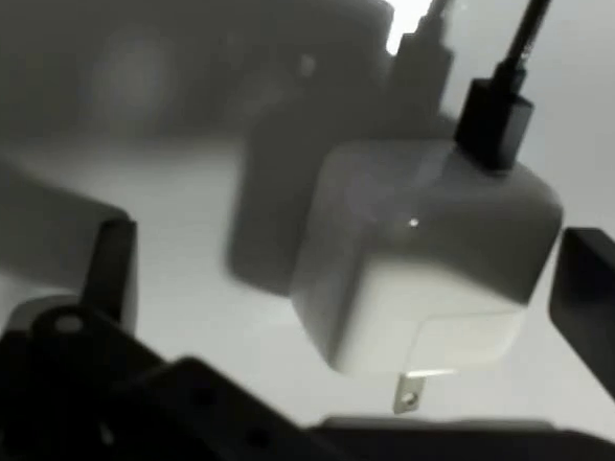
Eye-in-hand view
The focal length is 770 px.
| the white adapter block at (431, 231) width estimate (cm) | 4.9 |
